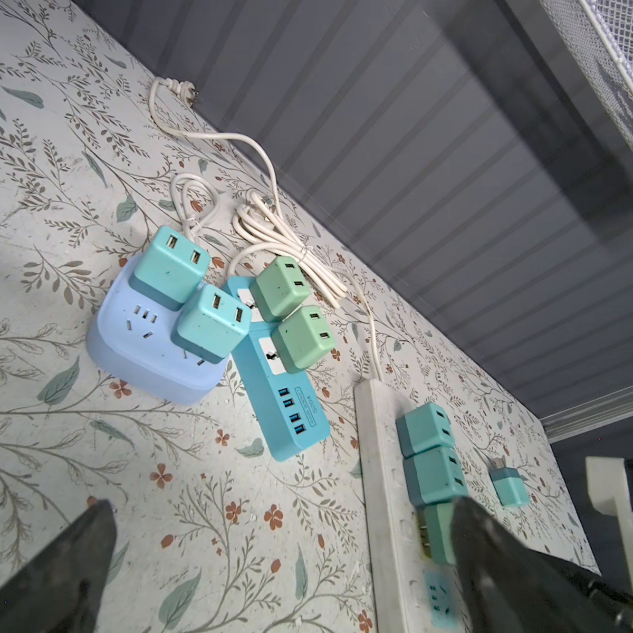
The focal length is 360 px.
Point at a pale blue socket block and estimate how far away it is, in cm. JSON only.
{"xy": [213, 324], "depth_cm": 23.8}
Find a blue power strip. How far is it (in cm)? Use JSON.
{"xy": [284, 399], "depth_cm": 29.9}
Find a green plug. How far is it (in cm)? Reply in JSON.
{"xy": [301, 337], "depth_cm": 30.0}
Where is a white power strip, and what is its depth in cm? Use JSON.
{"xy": [417, 590], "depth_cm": 28.4}
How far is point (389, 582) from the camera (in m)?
0.284
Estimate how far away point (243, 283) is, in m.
0.341
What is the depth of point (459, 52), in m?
0.460
